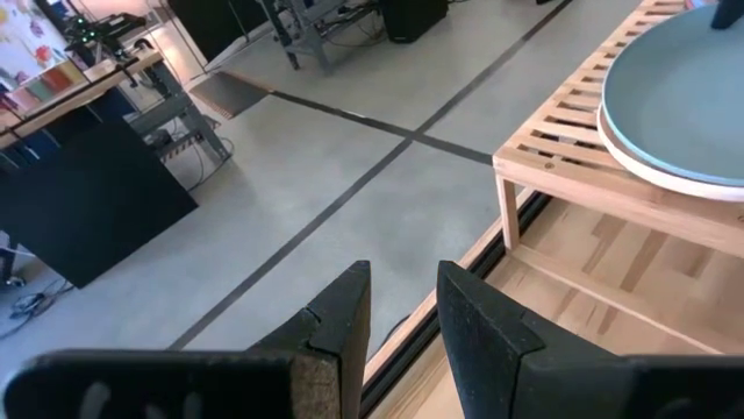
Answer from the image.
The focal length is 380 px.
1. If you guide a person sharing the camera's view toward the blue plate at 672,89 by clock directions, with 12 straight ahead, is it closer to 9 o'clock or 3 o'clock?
3 o'clock
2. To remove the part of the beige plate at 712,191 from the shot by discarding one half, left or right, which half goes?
right
